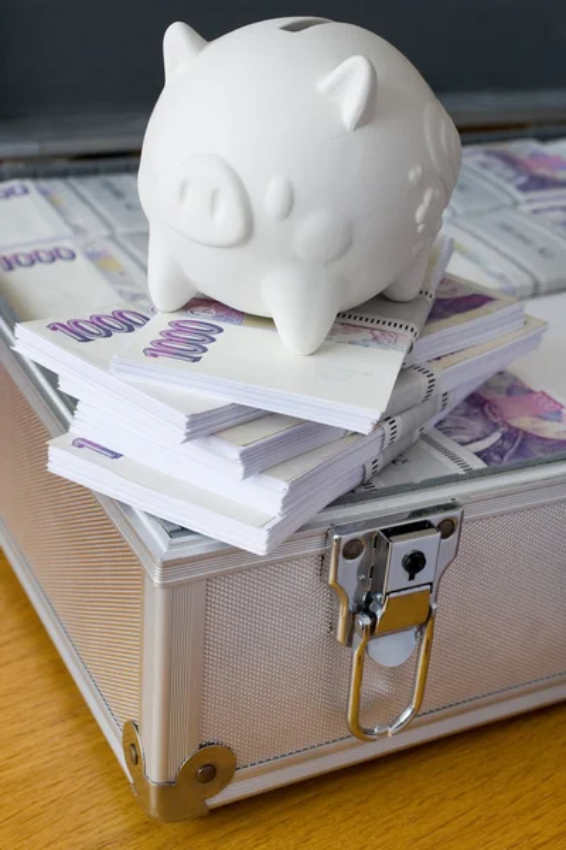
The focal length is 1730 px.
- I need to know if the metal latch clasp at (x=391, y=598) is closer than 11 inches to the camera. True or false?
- False.
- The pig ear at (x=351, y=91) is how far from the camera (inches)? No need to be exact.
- 18 inches.
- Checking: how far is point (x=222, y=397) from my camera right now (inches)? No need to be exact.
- 18 inches.
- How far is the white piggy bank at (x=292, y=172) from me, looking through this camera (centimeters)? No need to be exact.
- 46 centimeters.
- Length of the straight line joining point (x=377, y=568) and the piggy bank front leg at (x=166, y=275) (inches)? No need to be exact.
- 4 inches.
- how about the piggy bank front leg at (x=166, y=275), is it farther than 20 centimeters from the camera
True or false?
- True.
